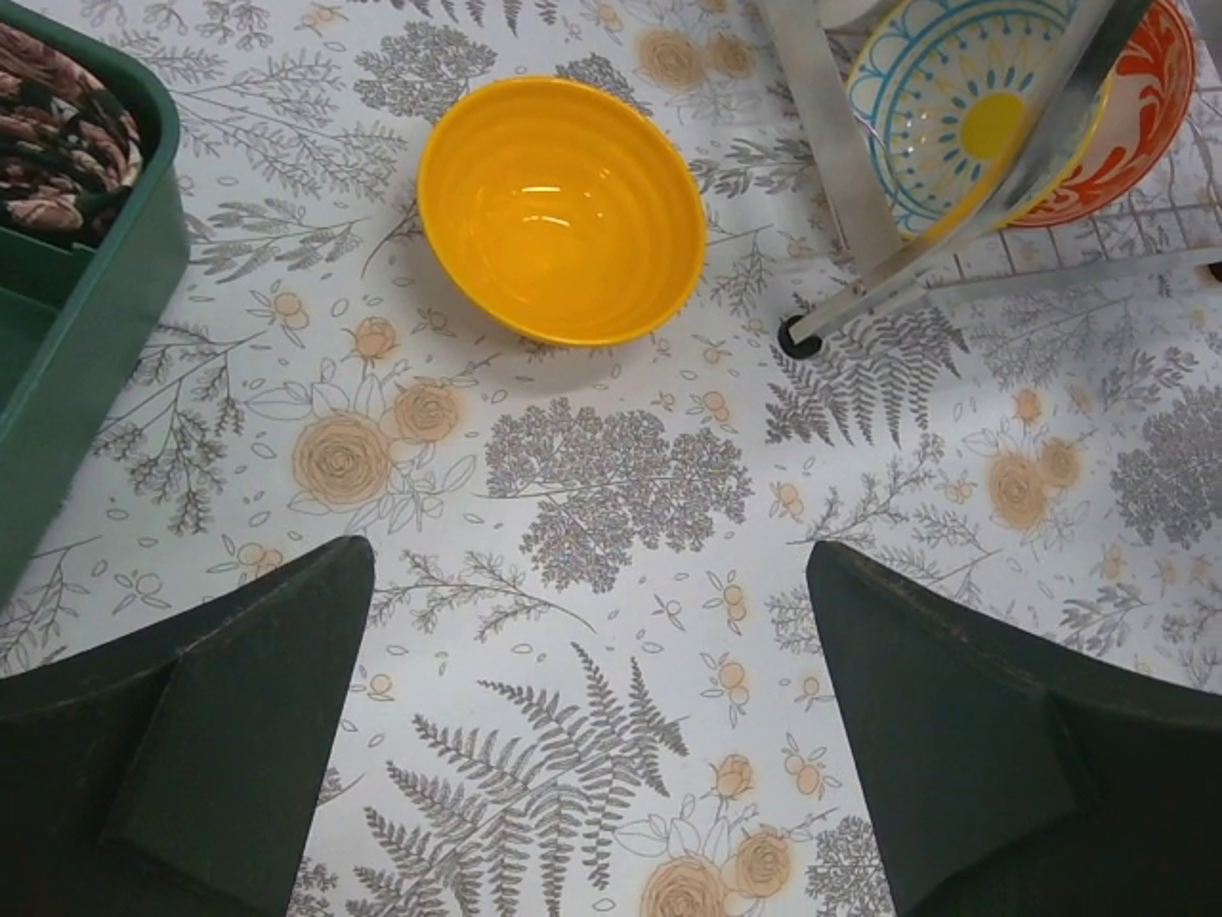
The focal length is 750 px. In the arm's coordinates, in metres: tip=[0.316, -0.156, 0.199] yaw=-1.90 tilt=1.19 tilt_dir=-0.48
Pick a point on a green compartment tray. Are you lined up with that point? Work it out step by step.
Green compartment tray: at (83, 306)
Where the gripper would land if lowered vertically: (447, 624)
Error right in the picture ≈ -0.124 m
Error up in the picture ≈ 0.080 m
Picture right, in the arm's axes = (cos(yaw), sin(yaw)) = (cos(-1.90), sin(-1.90)) = (-0.323, -0.946)
Picture up, in the arm's axes = (-sin(yaw), cos(yaw)) = (0.946, -0.323)
Move = error right × picture right + error up × picture up = -0.124 × (-0.323, -0.946) + 0.080 × (0.946, -0.323) = (0.116, 0.091) m
Target = tip + move = (0.316, -0.156) + (0.116, 0.091) = (0.432, -0.065) m
Distance to move = √(0.116² + 0.091²) = 0.147 m
Lined up (within 0.02 m)? 0.147 ≥ 0.02, so no
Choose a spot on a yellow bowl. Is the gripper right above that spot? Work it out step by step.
Yellow bowl: at (562, 211)
Where the gripper would land if lowered vertically: (447, 624)
Error right in the picture ≈ 0.039 m
Error up in the picture ≈ 0.191 m
Picture right, in the arm's axes = (cos(yaw), sin(yaw)) = (cos(-1.90), sin(-1.90)) = (-0.323, -0.946)
Picture up, in the arm's axes = (-sin(yaw), cos(yaw)) = (0.946, -0.323)
Move = error right × picture right + error up × picture up = 0.039 × (-0.323, -0.946) + 0.191 × (0.946, -0.323) = (0.168, -0.099) m
Target = tip + move = (0.316, -0.156) + (0.168, -0.099) = (0.484, -0.255) m
Distance to move = √(0.168² + (-0.099)²) = 0.195 m
Lined up (within 0.02 m)? 0.195 ≥ 0.02, so no
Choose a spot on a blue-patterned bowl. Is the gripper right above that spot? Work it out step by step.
Blue-patterned bowl: at (944, 75)
Where the gripper would land if lowered vertically: (447, 624)
Error right in the picture ≈ 0.222 m
Error up in the picture ≈ 0.274 m
Picture right, in the arm's axes = (cos(yaw), sin(yaw)) = (cos(-1.90), sin(-1.90)) = (-0.323, -0.946)
Picture up, in the arm's axes = (-sin(yaw), cos(yaw)) = (0.946, -0.323)
Move = error right × picture right + error up × picture up = 0.222 × (-0.323, -0.946) + 0.274 × (0.946, -0.323) = (0.187, -0.299) m
Target = tip + move = (0.316, -0.156) + (0.187, -0.299) = (0.503, -0.455) m
Distance to move = √(0.187² + (-0.299)²) = 0.353 m
Lined up (within 0.02 m)? 0.353 ≥ 0.02, so no
